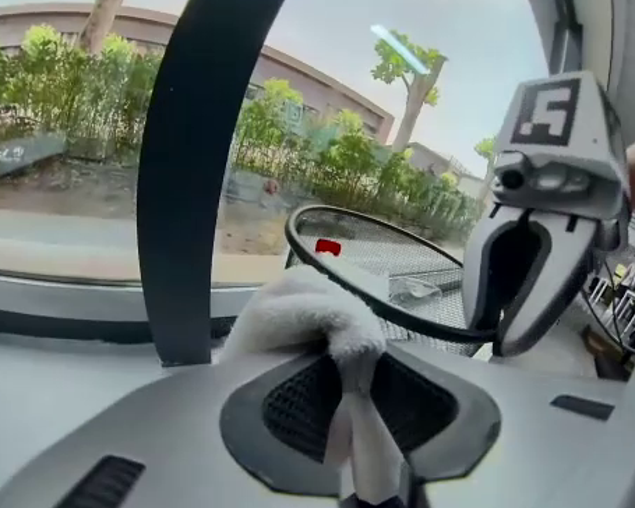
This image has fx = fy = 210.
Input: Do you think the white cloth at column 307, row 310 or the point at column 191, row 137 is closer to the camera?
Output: The white cloth at column 307, row 310.
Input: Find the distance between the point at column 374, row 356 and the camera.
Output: ~86 mm.
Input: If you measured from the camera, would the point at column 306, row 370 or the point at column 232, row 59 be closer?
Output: The point at column 306, row 370.
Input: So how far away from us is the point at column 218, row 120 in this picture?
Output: ~153 mm.
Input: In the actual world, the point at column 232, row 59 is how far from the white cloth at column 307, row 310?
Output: ~196 mm.
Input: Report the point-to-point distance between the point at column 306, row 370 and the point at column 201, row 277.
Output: ~192 mm.
